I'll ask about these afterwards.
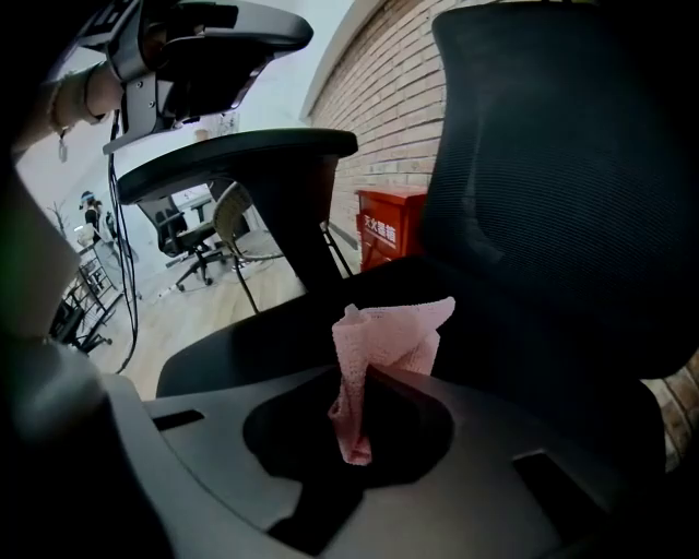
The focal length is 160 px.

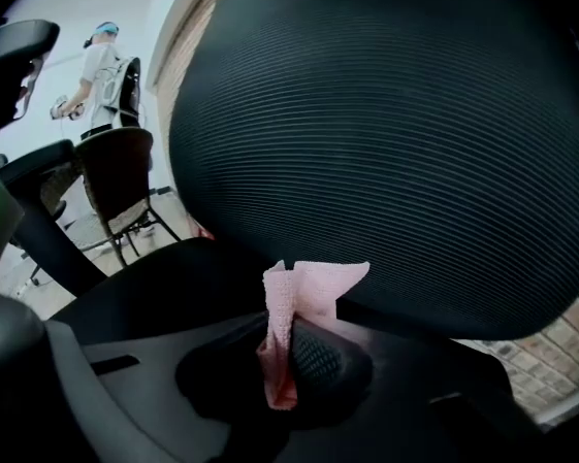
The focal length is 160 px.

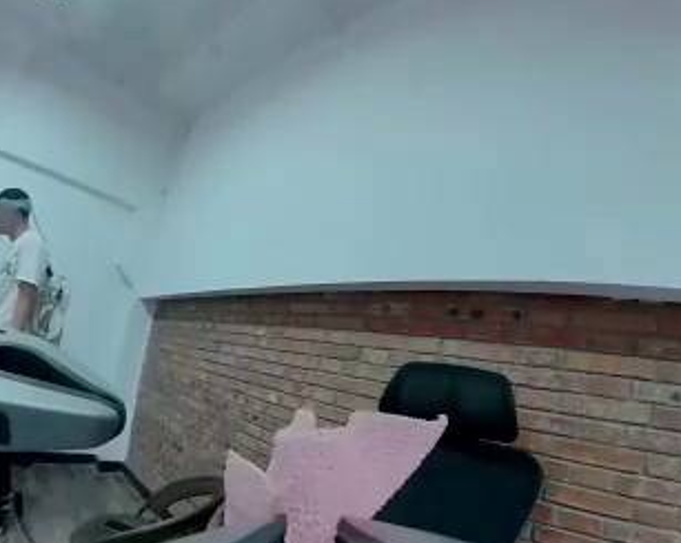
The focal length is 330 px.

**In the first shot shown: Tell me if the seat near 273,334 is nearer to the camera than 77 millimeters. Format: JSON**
{"result": false}

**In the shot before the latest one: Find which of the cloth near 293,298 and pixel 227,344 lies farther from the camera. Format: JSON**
{"result": "cloth near 293,298"}

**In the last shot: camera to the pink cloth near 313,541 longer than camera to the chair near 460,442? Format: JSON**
{"result": false}

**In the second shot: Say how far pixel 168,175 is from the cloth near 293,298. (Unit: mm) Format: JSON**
{"result_mm": 2453}

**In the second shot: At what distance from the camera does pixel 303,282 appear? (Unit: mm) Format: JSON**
{"result_mm": 109}

